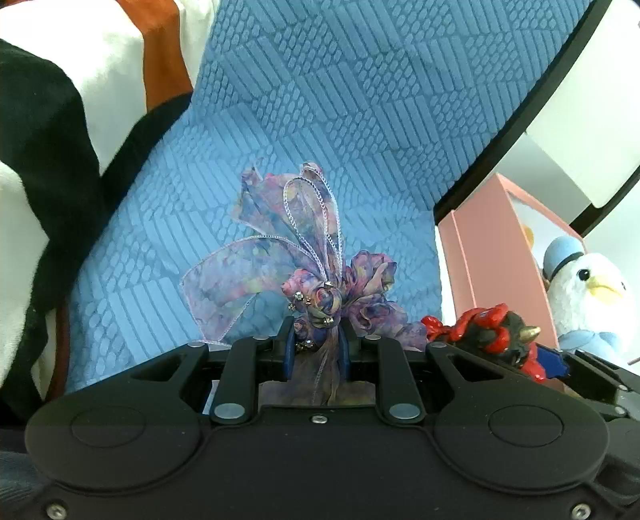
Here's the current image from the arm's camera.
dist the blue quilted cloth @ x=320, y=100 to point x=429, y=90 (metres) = 0.12
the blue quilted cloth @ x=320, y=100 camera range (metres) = 0.30
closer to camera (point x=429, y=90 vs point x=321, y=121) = point x=429, y=90
